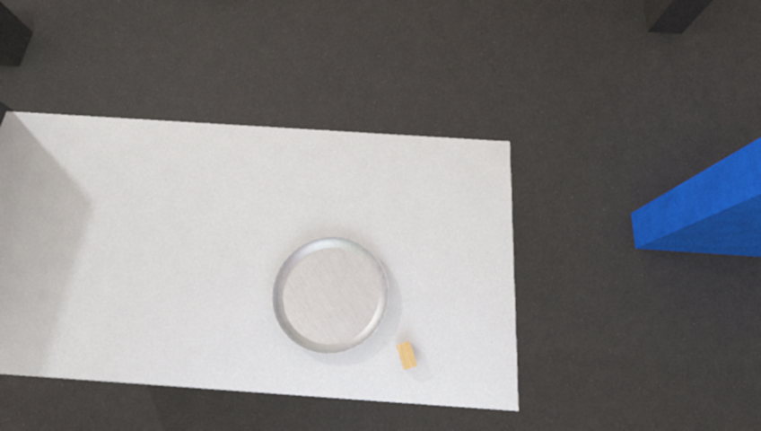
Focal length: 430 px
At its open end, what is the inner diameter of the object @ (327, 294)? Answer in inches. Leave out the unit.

8.0

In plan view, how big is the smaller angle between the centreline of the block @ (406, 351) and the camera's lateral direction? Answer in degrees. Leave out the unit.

73

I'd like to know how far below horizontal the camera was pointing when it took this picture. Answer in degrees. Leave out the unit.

71

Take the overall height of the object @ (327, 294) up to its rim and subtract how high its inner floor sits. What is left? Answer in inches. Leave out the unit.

0.6

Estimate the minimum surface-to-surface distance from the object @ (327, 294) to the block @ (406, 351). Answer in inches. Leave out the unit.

1.6

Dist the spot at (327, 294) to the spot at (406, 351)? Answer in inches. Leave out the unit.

6.7

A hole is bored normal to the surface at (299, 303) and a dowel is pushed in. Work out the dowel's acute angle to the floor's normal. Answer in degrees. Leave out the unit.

0

